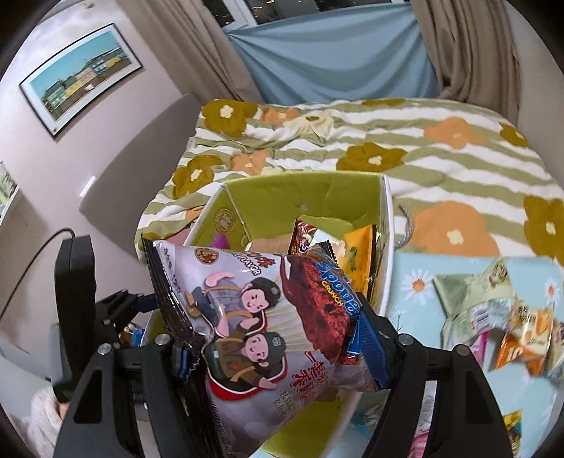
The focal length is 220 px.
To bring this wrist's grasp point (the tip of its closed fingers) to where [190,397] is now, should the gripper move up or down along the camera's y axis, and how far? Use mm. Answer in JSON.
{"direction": "down", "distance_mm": 25}

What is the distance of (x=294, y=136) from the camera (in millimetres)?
905

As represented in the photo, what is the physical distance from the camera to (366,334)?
0.087m

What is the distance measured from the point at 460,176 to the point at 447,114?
15.76 inches

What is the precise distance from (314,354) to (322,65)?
1.519 metres

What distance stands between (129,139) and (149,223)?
1.968 ft

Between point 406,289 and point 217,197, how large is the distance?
1.069 feet

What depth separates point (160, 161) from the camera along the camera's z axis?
1059mm

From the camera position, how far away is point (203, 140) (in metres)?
1.053

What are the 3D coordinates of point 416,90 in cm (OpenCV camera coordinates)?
(88.4, -98.5, 96.5)

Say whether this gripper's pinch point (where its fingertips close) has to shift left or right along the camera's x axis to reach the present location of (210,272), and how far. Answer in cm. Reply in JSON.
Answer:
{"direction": "left", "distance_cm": 3.3}

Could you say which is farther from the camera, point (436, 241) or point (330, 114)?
point (330, 114)

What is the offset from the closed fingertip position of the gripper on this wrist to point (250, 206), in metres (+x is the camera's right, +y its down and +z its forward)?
(-0.056, -0.093, 0.240)

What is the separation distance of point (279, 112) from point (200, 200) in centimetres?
63.5

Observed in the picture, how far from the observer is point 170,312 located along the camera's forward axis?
0.085m

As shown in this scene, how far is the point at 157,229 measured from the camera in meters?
0.793

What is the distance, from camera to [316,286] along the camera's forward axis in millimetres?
104

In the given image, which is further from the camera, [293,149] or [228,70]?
[228,70]

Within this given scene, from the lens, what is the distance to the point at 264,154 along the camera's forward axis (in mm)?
951

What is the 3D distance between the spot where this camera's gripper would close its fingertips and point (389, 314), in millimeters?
199

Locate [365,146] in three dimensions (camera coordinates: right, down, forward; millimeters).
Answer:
(313, -351, 720)

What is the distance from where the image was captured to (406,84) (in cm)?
95.7

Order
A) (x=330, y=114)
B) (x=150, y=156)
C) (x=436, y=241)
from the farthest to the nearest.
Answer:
(x=150, y=156), (x=330, y=114), (x=436, y=241)

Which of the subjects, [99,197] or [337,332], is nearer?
[337,332]

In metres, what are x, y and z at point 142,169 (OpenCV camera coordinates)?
(-0.777, -0.388, 0.974)

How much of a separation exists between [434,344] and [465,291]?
0.081 m

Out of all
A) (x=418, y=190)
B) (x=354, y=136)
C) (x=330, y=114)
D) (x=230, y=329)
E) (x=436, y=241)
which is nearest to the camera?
(x=230, y=329)
